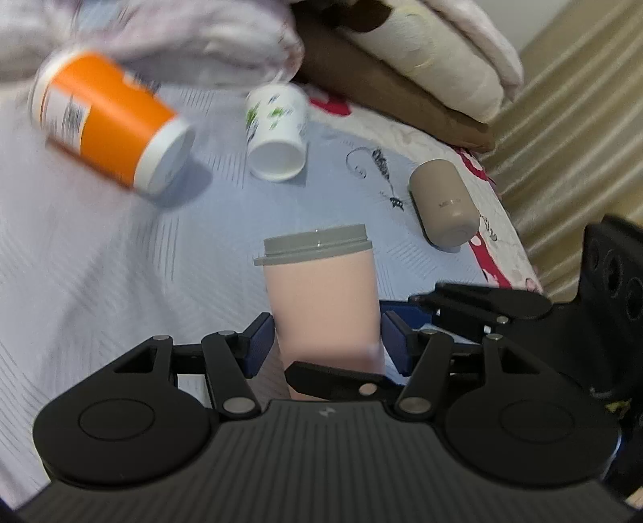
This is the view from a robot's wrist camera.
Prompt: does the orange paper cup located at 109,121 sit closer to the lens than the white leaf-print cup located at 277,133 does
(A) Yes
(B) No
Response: (A)

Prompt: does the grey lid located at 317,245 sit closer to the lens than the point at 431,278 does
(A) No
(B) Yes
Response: (B)

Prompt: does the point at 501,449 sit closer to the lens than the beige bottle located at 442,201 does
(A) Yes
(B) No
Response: (A)

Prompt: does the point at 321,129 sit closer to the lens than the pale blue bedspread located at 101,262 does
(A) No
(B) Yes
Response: (A)

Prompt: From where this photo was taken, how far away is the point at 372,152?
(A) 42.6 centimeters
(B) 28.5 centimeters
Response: (A)

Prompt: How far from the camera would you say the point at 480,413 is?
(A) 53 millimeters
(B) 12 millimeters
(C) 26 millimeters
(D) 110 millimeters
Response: (A)

